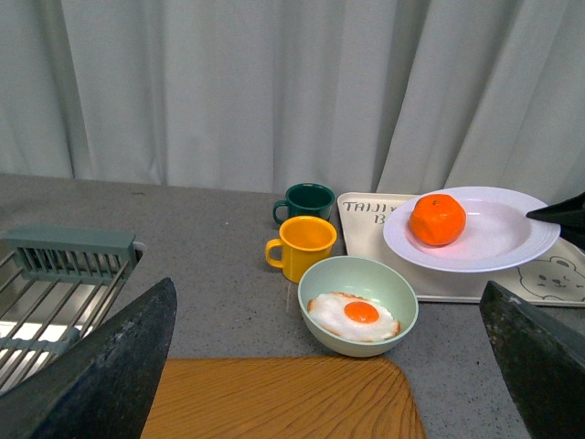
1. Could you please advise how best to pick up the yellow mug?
Please grasp it by its handle or gently by the rim, keeping it upright as you lift.
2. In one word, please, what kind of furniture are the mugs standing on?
Table
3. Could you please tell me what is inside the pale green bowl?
A fried egg is inside the pale green bowl.
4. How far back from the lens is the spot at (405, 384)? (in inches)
Approximately 14.4 inches
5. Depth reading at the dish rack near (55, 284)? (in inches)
Approximately 21.8 inches
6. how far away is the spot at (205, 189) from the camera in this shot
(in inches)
Approximately 28.1 inches
